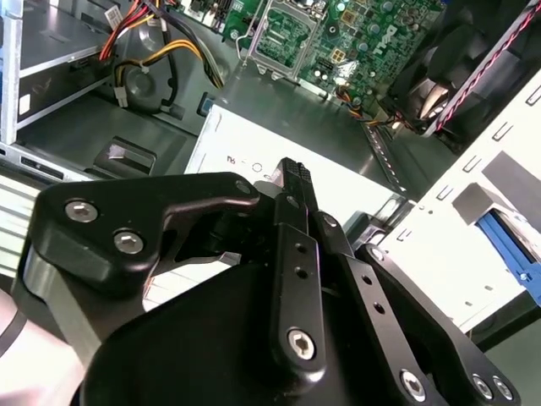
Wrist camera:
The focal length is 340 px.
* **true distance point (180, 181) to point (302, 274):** 2 inches
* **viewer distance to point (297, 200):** 5 inches
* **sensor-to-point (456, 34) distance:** 8 inches
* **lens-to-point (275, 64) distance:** 12 inches
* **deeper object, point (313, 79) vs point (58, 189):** Point (313, 79)
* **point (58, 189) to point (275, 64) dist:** 10 inches
